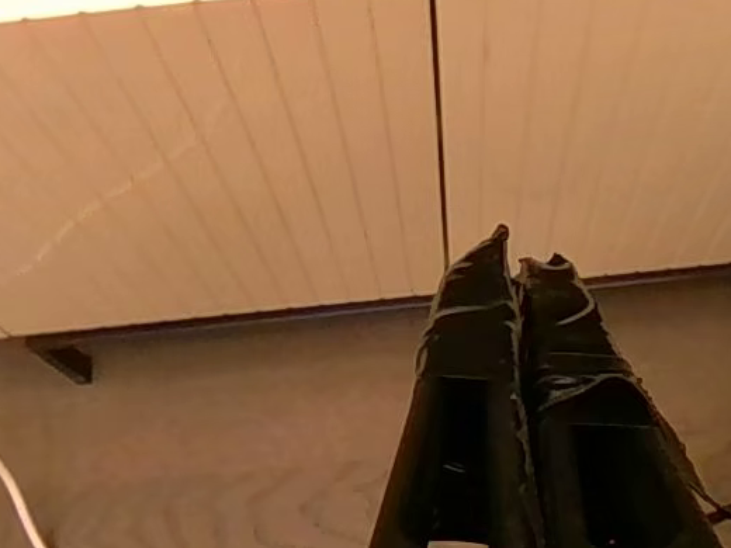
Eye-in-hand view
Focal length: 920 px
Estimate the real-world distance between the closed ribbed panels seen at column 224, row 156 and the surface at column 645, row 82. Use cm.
18.6

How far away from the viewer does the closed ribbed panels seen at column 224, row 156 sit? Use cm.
41.4

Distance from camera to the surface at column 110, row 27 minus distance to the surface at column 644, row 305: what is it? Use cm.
-34.7

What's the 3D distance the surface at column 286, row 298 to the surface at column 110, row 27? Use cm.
25.9

